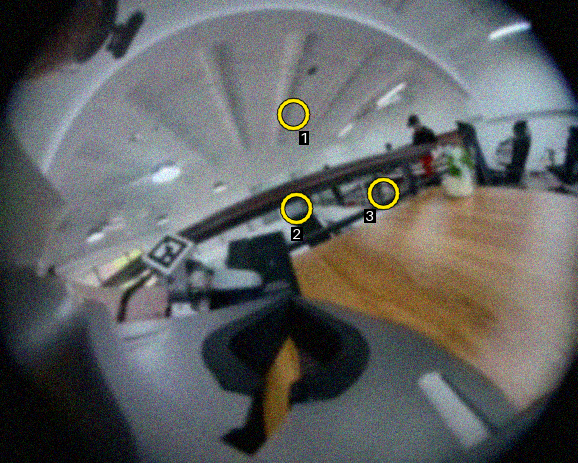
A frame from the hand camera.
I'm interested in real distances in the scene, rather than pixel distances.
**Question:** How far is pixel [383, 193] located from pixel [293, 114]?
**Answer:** about 3.84 meters

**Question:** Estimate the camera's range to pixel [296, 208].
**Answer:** about 6.75 meters

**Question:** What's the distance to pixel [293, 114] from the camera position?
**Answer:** about 3.77 meters

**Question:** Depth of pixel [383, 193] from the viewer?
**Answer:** about 2.30 meters

